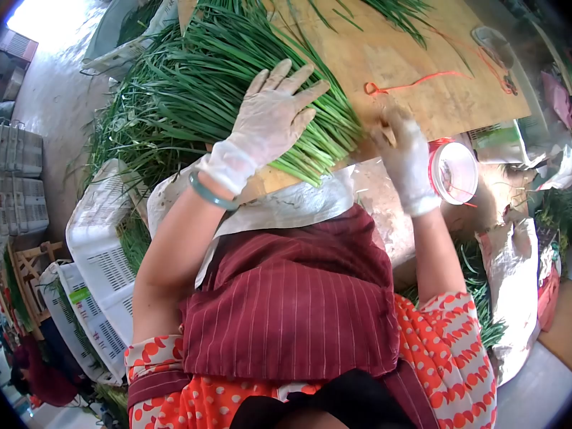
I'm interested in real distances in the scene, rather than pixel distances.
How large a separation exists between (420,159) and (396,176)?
1.55 inches

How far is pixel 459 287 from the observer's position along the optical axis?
0.764 feet

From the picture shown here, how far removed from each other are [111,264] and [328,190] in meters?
0.872

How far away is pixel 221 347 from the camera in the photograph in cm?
14.8

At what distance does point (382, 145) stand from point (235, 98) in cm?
21.9

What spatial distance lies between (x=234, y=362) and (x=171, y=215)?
0.521ft

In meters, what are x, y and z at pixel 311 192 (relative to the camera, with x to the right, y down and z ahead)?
(0.044, -0.037, 0.373)

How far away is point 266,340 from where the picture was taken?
0.156 meters

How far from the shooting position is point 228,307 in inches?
7.08

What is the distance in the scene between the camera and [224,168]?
0.705 ft

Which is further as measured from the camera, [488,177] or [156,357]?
[488,177]

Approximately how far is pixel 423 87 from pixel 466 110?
11.3 centimetres

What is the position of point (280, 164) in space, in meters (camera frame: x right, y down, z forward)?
(-0.008, -0.072, 0.314)

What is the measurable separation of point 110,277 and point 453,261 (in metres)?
1.019

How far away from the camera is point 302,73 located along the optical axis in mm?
236

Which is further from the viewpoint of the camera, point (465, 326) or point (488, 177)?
point (488, 177)

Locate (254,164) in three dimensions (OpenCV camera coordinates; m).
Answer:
(-0.035, -0.054, 0.235)

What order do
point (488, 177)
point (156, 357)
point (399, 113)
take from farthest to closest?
point (488, 177) > point (399, 113) > point (156, 357)

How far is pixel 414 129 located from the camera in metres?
0.217

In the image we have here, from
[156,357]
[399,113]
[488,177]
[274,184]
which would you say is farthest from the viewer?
[488,177]

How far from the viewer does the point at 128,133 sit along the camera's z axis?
51.8 cm

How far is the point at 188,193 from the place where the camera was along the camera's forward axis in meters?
0.220
